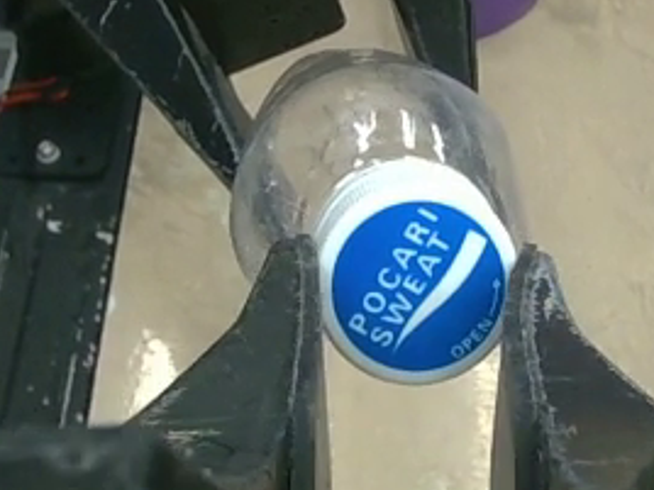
Pixel (242, 330) lies at roughly 10.9 cm from the camera.
In the depth comparison of pixel (291, 223) and pixel (618, 249), the closer one is pixel (291, 223).
The actual distance between pixel (45, 149) and pixel (242, 330) is close to 53.2 cm.
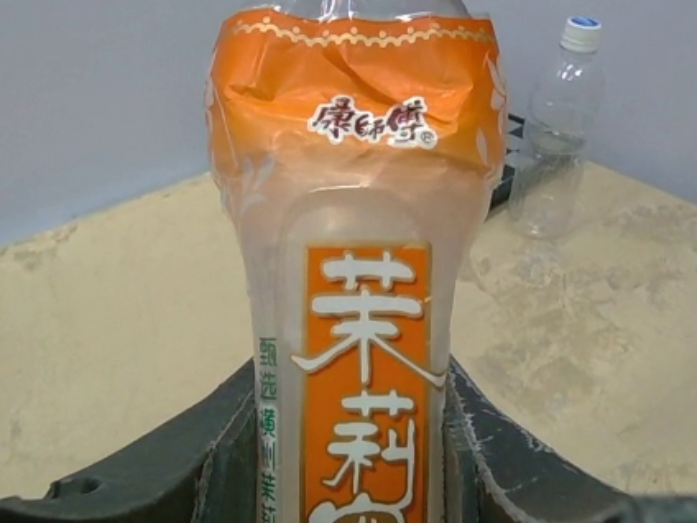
Pixel (171, 50) lies at roughly 69.9 cm from the camera.
In the depth comparison of pixel (572, 282) and pixel (217, 212), the closer one is pixel (572, 282).
The actual distance between pixel (640, 268) and pixel (217, 212) is close to 43.0 cm.
